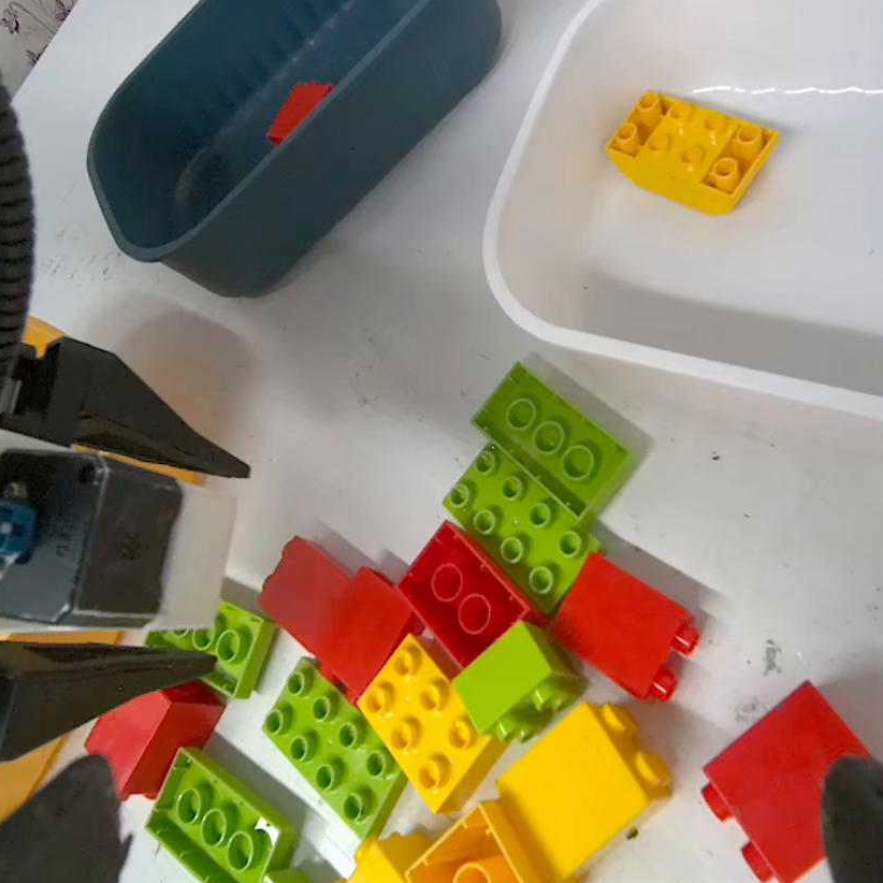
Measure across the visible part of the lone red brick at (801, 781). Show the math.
Actual span ≈ 3.8 cm
Edges: (743, 831), (855, 735)
Span in pixels = √((855 − 743)² + (831 − 735)²) = 148 px
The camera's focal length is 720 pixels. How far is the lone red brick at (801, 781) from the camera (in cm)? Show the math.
Depth = focal length × actual span ÷ span in pixels = 720 × 3.8 ÷ 148 = 18.5 cm
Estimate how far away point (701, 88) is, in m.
0.318
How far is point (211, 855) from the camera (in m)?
0.289
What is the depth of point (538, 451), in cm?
28.5
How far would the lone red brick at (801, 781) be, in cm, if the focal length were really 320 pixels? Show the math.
Depth = focal length × actual span ÷ span in pixels = 320 × 3.8 ÷ 148 = 8.2 cm
